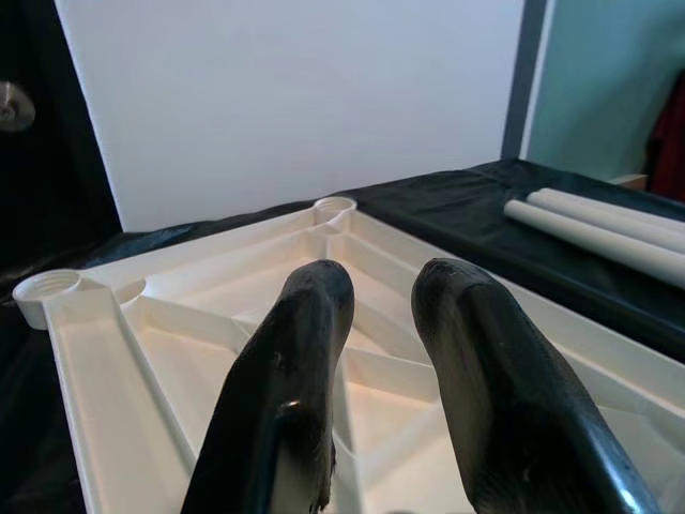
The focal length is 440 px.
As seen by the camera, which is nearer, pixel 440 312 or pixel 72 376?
pixel 440 312

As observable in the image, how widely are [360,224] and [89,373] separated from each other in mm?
300

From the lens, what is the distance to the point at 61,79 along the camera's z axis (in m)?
0.499

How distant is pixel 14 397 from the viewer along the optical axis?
0.265 metres

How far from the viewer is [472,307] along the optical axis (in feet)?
0.243

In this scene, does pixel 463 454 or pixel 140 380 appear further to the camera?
pixel 140 380

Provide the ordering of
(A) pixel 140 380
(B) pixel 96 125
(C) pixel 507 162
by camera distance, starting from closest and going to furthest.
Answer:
(A) pixel 140 380 < (B) pixel 96 125 < (C) pixel 507 162

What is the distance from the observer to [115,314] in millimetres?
330

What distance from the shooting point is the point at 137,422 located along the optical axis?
0.233 metres

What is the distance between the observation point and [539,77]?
0.933m

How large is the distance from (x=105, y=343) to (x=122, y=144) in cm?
35.0

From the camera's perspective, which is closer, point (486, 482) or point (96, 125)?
point (486, 482)

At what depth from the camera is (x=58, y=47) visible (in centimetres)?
48.5

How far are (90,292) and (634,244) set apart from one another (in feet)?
1.694

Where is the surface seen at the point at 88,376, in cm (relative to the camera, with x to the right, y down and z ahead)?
(-16.4, 7.4, 27.1)

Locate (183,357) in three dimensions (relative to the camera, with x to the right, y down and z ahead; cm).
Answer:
(-11.2, 6.6, 29.2)

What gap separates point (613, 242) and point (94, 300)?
1.658 ft

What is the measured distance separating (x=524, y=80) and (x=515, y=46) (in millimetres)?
74

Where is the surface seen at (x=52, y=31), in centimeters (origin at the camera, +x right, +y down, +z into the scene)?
(-32.9, -25.3, 47.7)

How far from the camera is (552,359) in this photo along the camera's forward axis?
63 millimetres

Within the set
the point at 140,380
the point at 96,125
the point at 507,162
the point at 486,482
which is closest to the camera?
the point at 486,482

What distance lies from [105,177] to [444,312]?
0.592 m

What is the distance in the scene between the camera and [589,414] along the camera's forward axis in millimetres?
59
